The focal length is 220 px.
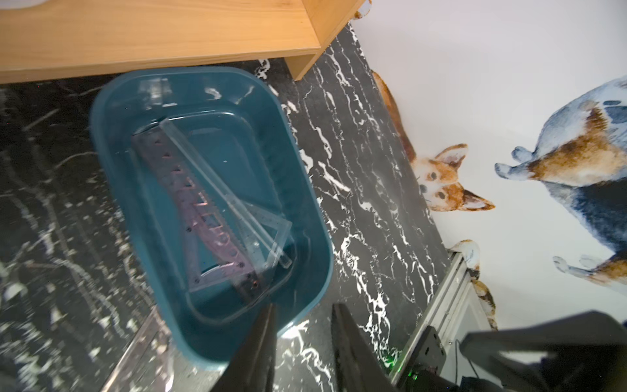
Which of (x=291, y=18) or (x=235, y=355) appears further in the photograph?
(x=291, y=18)

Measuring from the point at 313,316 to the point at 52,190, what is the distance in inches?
11.68

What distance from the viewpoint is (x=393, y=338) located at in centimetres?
37.1

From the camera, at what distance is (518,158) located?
0.392 meters

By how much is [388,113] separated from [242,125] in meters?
0.337

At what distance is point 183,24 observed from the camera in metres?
0.193

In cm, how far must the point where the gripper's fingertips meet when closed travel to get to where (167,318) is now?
12.6

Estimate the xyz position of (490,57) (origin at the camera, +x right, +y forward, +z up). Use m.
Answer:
(0.307, 0.364, 0.209)

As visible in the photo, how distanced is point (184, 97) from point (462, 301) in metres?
0.641

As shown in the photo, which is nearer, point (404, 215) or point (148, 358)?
point (148, 358)

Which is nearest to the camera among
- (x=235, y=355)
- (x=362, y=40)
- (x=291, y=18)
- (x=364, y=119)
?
(x=235, y=355)

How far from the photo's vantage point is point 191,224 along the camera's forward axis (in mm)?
231

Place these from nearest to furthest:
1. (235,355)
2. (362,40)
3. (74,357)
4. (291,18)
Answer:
(235,355)
(74,357)
(291,18)
(362,40)

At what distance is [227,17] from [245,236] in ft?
0.710

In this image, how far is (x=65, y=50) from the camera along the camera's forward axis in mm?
146

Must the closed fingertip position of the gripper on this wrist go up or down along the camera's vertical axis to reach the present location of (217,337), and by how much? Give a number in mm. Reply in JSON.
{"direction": "down", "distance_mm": 80}

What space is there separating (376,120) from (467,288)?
1.429 feet

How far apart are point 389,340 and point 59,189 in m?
0.457

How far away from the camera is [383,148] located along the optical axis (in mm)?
442

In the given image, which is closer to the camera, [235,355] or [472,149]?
[235,355]

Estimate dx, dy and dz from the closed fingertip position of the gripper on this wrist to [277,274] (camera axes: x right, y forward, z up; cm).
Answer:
(-3.6, 17.7, -4.6)

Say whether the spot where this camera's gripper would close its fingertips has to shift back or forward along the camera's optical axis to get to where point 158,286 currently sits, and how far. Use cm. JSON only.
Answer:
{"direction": "forward", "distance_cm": 6.5}

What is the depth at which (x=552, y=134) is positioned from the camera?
350 millimetres

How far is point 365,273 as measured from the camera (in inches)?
14.20

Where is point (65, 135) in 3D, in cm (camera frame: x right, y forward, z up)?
(-21.5, 19.5, 4.7)

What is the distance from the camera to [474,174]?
1.485ft

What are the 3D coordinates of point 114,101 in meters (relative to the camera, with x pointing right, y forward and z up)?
(-0.151, 0.172, 0.067)
